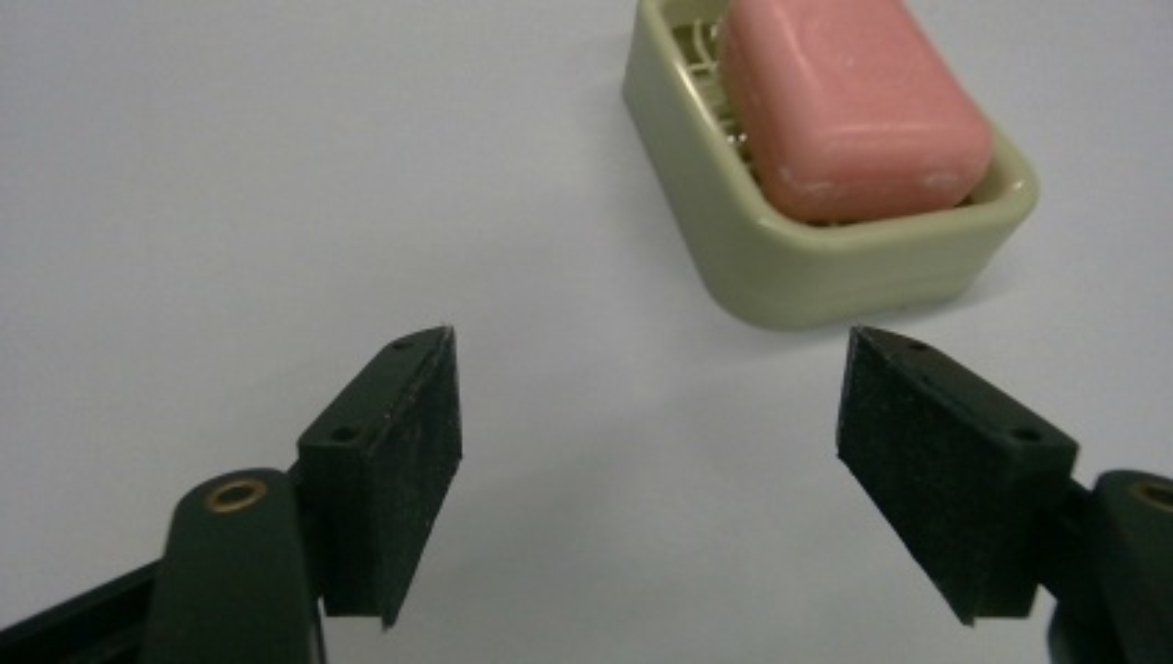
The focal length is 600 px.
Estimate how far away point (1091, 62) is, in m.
0.243
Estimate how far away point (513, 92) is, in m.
0.216
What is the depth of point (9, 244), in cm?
17.0
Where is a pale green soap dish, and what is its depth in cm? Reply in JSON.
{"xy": [795, 275], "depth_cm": 15.0}
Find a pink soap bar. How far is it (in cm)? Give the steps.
Location: (870, 139)
Edges: (737, 110), (977, 110)
Apparent size = 977 - 737 = 240 px
Physical size ≈ 6.0 cm
Depth = focal length · physical size / apparent size = 600 · 6.0 / 240 = 15.0 cm
